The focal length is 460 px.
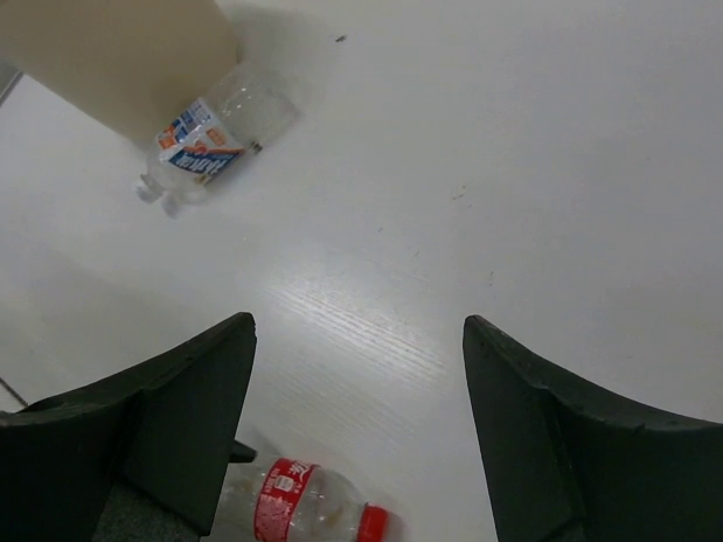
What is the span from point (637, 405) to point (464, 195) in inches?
14.38

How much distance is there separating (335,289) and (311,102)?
237 millimetres

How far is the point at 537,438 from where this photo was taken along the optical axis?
0.080m

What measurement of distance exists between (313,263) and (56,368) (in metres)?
0.337

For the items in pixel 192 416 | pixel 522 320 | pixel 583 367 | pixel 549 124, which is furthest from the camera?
pixel 549 124

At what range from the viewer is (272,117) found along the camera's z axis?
1.788ft

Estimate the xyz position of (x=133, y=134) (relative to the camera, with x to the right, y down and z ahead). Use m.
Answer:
(-0.288, -0.172, 0.583)

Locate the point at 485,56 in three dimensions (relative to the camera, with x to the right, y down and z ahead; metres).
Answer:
(0.130, -0.225, 0.472)

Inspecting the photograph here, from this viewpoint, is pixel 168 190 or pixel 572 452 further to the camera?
pixel 168 190

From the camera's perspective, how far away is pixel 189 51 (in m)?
0.516

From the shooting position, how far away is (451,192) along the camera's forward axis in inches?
17.06

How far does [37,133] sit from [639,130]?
81.8 centimetres

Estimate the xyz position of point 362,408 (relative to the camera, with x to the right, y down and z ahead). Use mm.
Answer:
(1, 118, 395)

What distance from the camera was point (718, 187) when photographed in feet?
1.152

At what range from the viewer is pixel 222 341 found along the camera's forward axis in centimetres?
12.2

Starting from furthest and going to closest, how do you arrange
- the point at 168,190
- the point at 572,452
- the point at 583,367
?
the point at 168,190 > the point at 583,367 > the point at 572,452

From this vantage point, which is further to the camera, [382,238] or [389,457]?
[382,238]

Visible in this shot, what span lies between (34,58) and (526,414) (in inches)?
21.91

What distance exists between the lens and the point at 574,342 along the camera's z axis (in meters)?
0.352

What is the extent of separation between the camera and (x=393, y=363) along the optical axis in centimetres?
39.8

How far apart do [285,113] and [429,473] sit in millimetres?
417

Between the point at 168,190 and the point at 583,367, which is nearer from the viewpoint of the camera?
the point at 583,367

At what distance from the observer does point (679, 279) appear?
13.40 inches
